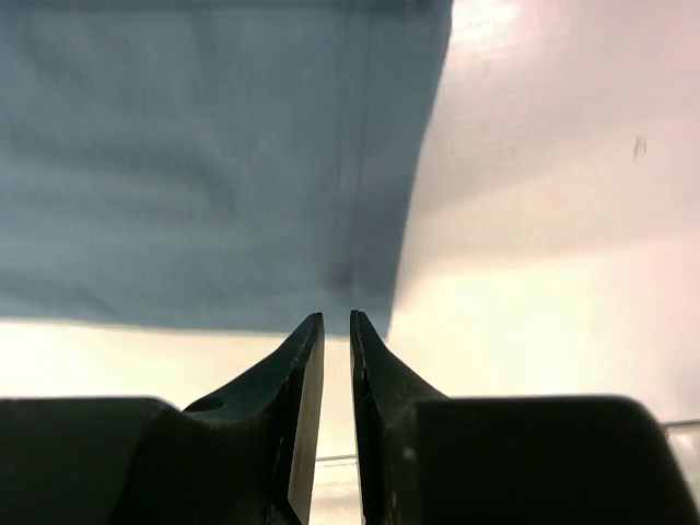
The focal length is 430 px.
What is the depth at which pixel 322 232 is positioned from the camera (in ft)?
0.522

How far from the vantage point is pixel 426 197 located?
0.484 ft

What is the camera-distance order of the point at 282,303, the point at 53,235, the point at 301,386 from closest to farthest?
1. the point at 301,386
2. the point at 53,235
3. the point at 282,303

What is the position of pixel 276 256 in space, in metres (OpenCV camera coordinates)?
(-0.030, -0.004, 0.169)

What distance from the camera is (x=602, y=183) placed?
0.470ft

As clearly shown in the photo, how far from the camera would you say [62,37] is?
10.6 cm

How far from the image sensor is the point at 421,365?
23.5 centimetres

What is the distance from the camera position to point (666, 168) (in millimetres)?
139

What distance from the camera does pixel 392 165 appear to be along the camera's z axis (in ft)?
0.448

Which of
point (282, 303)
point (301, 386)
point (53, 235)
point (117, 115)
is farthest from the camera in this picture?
point (282, 303)

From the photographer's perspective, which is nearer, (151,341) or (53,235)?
(53,235)

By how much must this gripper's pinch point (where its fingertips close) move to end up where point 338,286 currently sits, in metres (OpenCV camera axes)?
(-0.001, -0.011, 0.034)

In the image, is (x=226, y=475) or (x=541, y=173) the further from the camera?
(x=541, y=173)

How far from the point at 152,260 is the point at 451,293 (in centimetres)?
12.4

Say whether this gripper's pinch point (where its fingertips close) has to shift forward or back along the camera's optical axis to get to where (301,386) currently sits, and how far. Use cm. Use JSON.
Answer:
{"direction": "back", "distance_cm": 6.2}

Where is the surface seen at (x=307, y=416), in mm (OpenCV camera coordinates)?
(-10, 35, 101)

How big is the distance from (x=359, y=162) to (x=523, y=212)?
0.063 m

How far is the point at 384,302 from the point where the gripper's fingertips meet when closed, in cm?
4.7

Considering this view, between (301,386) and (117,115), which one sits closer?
(301,386)

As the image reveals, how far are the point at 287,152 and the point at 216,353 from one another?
132 millimetres

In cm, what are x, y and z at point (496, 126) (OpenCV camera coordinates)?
(4.2, -4.1, 12.7)

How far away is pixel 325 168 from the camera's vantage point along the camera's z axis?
0.450ft

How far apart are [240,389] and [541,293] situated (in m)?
0.150

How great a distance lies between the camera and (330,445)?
0.325 meters

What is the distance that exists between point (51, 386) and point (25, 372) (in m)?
0.019

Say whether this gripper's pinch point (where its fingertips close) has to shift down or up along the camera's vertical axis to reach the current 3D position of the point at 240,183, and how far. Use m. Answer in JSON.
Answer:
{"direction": "up", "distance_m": 0.046}

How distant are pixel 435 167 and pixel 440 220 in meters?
0.024
